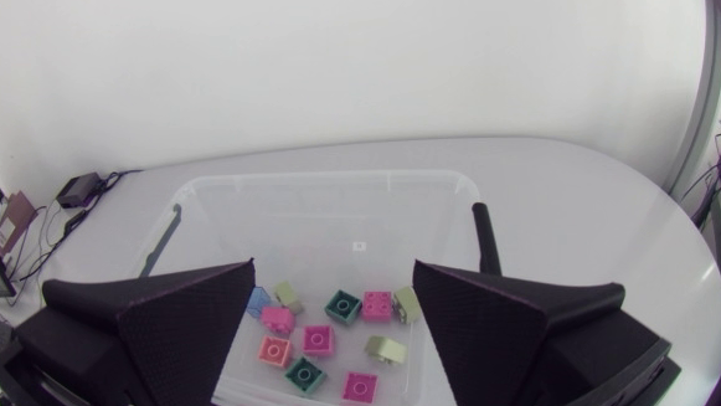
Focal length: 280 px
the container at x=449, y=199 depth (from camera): 22.6 cm
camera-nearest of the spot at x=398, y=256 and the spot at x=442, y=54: the spot at x=398, y=256
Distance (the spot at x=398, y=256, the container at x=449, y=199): 8.6 cm
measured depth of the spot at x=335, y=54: 46.3 cm
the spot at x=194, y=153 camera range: 62.2 cm
